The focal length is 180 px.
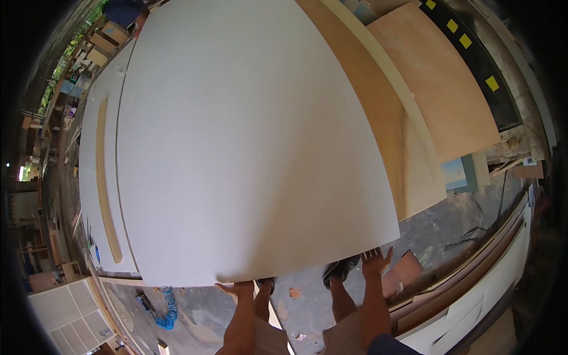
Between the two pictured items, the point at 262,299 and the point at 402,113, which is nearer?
the point at 402,113

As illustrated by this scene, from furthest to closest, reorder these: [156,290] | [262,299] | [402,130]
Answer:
[156,290], [262,299], [402,130]

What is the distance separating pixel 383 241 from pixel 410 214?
148 mm

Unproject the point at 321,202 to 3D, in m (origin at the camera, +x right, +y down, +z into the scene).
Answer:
(0.125, 0.050, 0.618)

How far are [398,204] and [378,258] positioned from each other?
20.7 centimetres

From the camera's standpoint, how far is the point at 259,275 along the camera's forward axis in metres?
0.64

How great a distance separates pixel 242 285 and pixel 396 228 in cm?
59.2

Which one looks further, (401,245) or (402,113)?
(401,245)

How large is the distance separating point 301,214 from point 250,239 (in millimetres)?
216

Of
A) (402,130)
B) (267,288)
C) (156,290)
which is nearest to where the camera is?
(402,130)

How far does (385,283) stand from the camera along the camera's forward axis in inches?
32.80

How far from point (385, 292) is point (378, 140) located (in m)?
0.87

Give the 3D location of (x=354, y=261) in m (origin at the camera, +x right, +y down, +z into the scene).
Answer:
(0.351, 0.378, 0.832)

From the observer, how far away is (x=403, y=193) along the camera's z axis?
0.55 m

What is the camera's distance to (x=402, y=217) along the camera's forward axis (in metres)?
0.55

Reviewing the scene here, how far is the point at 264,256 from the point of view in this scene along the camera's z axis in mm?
662

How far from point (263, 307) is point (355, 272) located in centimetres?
50.9

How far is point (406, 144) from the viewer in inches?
21.45

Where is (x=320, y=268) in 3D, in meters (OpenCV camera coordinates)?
(0.183, 0.424, 0.882)

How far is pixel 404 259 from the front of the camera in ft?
2.71

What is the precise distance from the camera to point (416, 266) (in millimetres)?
809

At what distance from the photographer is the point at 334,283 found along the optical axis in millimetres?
748
